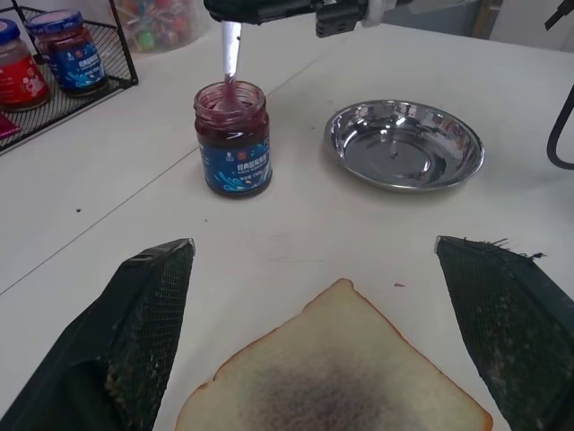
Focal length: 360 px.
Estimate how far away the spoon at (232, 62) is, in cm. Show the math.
Real span: about 6.1 cm
Edges: (231, 111), (233, 23)
Span in the image = sqrt((233 - 231)^2 + (111 - 23)^2) = 88 px
Depth = focal length * real span / span in the image = 360 * 6.1 / 88 = 25.0 cm
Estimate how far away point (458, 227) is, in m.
0.271
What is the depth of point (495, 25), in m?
0.955
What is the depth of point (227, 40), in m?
0.252
